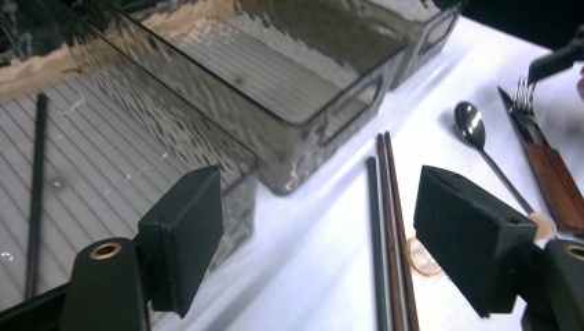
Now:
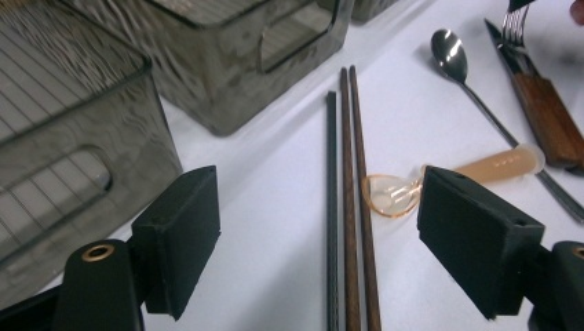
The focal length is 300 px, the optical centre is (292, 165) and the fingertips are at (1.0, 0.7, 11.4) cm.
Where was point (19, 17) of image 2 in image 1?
[115, 84]
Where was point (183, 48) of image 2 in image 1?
[267, 134]
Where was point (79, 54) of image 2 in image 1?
[175, 127]
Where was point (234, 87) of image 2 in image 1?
[301, 160]
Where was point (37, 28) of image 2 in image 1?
[136, 99]
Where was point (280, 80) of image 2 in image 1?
[331, 148]
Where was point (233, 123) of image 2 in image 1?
[294, 186]
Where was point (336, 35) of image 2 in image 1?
[375, 106]
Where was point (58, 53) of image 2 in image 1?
[147, 117]
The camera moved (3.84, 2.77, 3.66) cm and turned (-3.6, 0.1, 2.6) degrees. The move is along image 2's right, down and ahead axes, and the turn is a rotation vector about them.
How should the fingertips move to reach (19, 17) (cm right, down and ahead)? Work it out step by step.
Same point in image 1: (115, 84)
Lens distortion: small
Without the rotation = (115, 84) rotated by (3.6, -0.1, -2.6) degrees = (107, 72)
Shift in x = 107 − 19 = 88 px
Pixels from centre = 107 − 292 = -185 px
Depth = (focal length × move right − pixels from centre × move ahead) / shift = (300 × 3.84 − (-185) × 3.66) / 88 = (1152 − (-677.1)) / 88 = 1829.1 / 88 = 20.8 cm
Right of the camera = (x − centre x) × depth / focal length = (19 − 292) × 20.8 / 300 = -18.9 cm
Down from the camera = (y − centre y) × depth / focal length = (17 − 165) × 20.8 / 300 = -10.3 cm
From the fingertips = (right, down, depth) − fingertips = (-18.9, -10.3, 20.8) − (1.0, 0.7, 11.4) = (-19.9, -11.0, 9.4) cm
Between the fingers? no
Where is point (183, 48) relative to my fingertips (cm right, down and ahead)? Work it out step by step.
Same point in image 1: (267, 134)
Lens distortion: small
Without the rotation = (267, 134) rotated by (3.6, -0.1, -2.6) degrees = (264, 116)
Shift in x = 264 − 183 = 81 px
Pixels from centre = 264 − 292 = -28 px
Depth = (focal length × move right − pixels from centre × move ahead) / shift = (300 × 3.84 − (-28) × 3.66) / 81 = (1152 − (-102.48)) / 81 = 1254.48 / 81 = 15.5 cm
Right of the camera = (x − centre x) × depth / focal length = (183 − 292) × 15.5 / 300 = -5.6 cm
Down from the camera = (y − centre y) × depth / focal length = (48 − 165) × 15.5 / 300 = -6.0 cm
From the fingertips = (right, down, depth) − fingertips = (-5.6, -6.0, 15.5) − (1.0, 0.7, 11.4) = (-6.6, -6.7, 4.1) cm
Between the fingers? no
